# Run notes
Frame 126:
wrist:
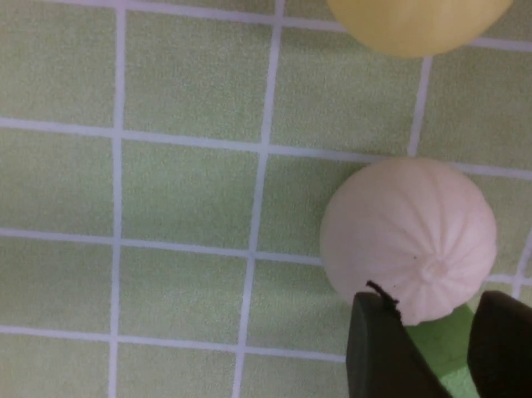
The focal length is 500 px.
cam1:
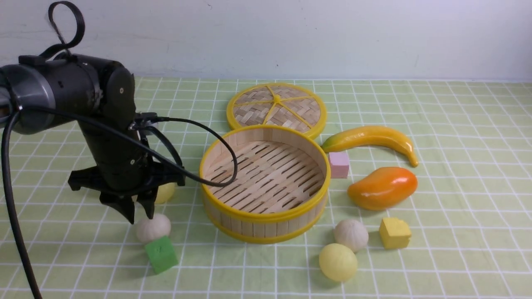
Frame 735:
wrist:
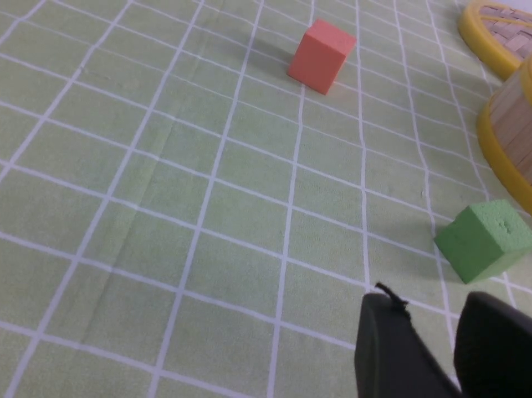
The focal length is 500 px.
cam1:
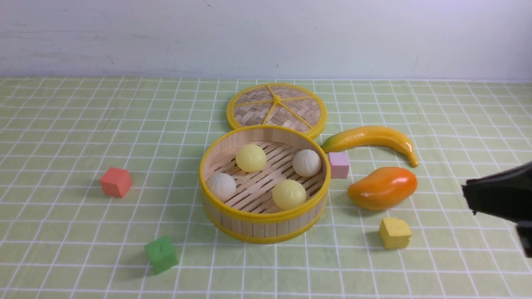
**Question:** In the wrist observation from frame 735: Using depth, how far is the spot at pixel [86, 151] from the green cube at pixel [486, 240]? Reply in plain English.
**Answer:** The Euclidean distance from the spot at pixel [86, 151] to the green cube at pixel [486, 240] measures 223 millimeters.

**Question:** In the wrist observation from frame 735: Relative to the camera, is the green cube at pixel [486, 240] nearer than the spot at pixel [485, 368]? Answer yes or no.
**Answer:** No.

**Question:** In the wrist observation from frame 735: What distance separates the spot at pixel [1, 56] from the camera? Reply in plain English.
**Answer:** The picture puts the spot at pixel [1, 56] at a depth of 285 millimeters.

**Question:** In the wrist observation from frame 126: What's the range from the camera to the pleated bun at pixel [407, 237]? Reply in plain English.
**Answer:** The distance from the camera to the pleated bun at pixel [407, 237] is 145 millimeters.

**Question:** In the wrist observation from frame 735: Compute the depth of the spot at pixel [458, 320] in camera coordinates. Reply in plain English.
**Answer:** Seen from the camera, the spot at pixel [458, 320] lies at a depth of 114 millimeters.

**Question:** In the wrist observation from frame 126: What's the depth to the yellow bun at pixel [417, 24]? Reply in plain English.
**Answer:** The distance between the lens and the yellow bun at pixel [417, 24] is 126 millimeters.

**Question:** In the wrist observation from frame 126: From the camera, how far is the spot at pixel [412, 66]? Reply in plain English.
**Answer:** The distance from the camera to the spot at pixel [412, 66] is 160 millimeters.

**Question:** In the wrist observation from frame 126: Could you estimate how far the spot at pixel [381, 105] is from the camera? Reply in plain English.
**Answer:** As far as I can tell, the spot at pixel [381, 105] is 163 millimeters from the camera.

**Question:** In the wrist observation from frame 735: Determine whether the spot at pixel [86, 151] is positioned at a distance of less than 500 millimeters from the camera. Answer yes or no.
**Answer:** Yes.

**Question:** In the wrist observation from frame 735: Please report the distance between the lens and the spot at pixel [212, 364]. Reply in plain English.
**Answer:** The camera is separated from the spot at pixel [212, 364] by 206 millimeters.

